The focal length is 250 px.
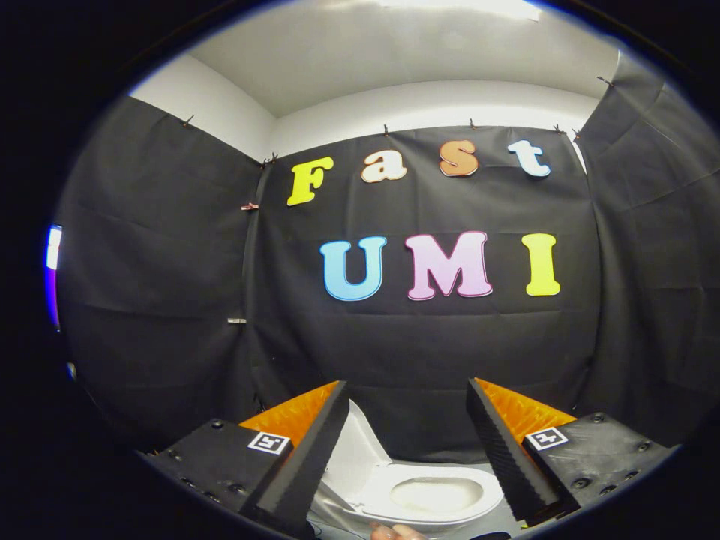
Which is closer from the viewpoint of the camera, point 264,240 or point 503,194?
point 503,194

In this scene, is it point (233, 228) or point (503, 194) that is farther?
point (233, 228)

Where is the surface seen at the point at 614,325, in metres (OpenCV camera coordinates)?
(1.023, 0.255, 0.570)

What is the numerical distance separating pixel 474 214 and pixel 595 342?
0.894 meters

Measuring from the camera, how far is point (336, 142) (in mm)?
1468

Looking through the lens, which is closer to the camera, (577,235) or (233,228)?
(577,235)

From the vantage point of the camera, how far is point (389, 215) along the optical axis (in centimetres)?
110.8

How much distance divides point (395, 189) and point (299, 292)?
72.4 centimetres

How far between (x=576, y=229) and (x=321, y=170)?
1.413 meters

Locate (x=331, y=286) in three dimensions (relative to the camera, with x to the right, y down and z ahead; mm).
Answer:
(-127, 81, 1087)

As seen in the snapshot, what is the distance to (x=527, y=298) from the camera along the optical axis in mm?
809

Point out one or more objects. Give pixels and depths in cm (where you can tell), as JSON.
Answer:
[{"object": "small square black-and-white marker", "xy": [269, 442]}, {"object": "toilet lid", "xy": [357, 451]}, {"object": "white wall", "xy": [417, 101], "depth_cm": 139.9}, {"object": "white ceiling", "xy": [387, 45]}]

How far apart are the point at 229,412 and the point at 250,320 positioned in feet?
1.949

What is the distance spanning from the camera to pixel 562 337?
2.352 feet

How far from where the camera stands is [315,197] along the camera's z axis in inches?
50.50

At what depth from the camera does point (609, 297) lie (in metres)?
0.632

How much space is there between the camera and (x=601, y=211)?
71.6cm

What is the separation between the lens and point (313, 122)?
171.7 cm
